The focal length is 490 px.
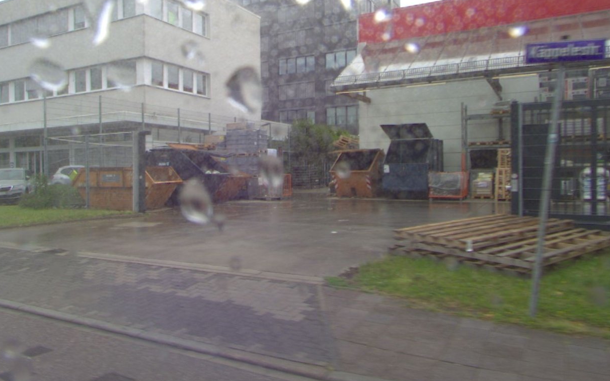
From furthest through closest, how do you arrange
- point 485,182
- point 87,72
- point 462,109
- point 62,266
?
point 87,72
point 462,109
point 485,182
point 62,266

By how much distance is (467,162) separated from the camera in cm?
2399

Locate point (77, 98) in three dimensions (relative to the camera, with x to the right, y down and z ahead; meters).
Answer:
(-13.44, -5.26, 27.66)

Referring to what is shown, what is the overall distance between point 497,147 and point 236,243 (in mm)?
16247

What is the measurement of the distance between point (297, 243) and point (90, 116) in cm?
1958

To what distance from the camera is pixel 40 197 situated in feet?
53.4

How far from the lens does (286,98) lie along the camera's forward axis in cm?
6673

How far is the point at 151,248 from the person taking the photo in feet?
29.6

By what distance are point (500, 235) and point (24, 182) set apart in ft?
60.0

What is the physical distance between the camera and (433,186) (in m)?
20.4

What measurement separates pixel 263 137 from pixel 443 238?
15979 mm

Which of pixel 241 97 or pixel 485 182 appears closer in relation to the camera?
pixel 485 182

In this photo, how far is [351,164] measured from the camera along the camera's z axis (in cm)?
2446

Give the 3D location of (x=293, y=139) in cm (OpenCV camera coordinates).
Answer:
(-90, -346, 3496)

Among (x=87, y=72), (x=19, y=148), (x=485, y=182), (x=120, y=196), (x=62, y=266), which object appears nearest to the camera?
(x=62, y=266)

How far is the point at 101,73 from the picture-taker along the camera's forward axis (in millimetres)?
29915

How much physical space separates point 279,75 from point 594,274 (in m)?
62.7

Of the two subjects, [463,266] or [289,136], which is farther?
[289,136]

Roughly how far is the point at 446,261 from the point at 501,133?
708 inches

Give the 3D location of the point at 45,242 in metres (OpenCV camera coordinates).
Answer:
(-5.42, 1.06, 9.76)

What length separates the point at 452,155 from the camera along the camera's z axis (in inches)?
967

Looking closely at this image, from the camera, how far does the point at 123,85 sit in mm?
26462

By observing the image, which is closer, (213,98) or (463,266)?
(463,266)
